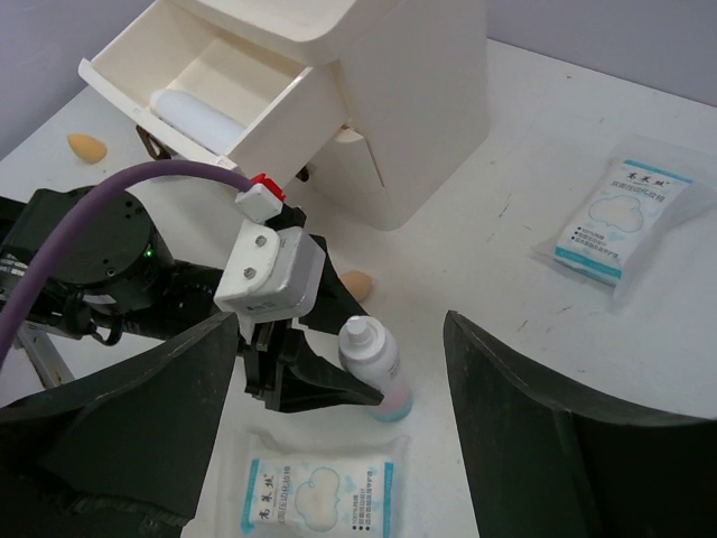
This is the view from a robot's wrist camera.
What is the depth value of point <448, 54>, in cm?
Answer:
39.7 cm
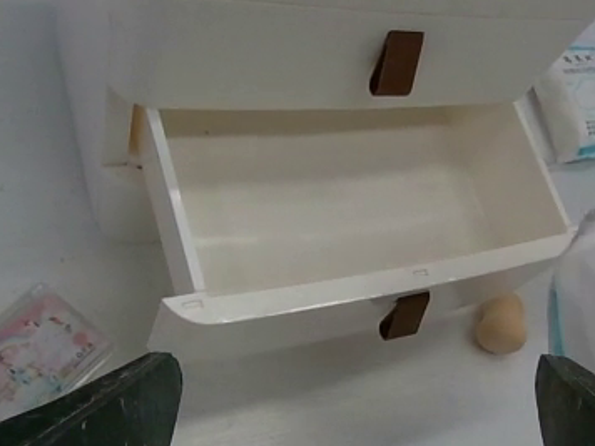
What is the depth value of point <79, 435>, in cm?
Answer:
10.4 cm
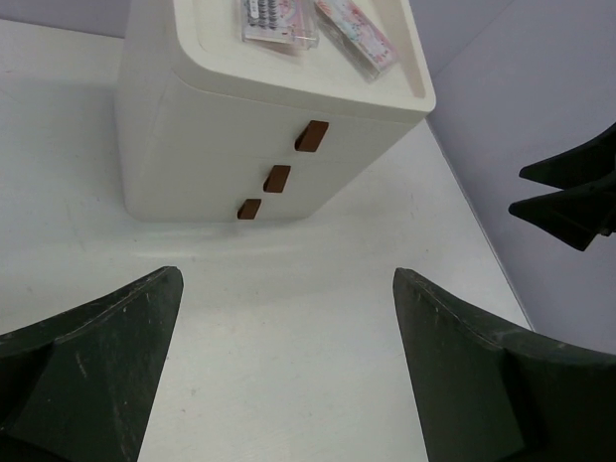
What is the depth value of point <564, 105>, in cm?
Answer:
72.5 cm
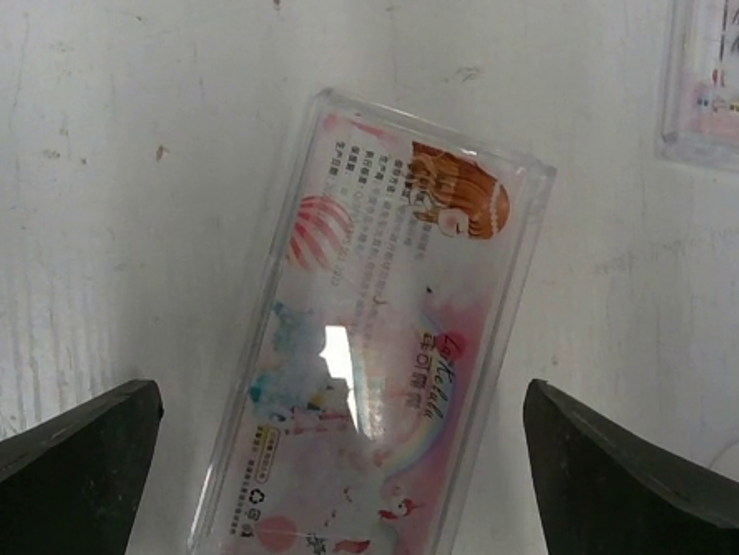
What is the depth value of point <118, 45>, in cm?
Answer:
15.9 cm
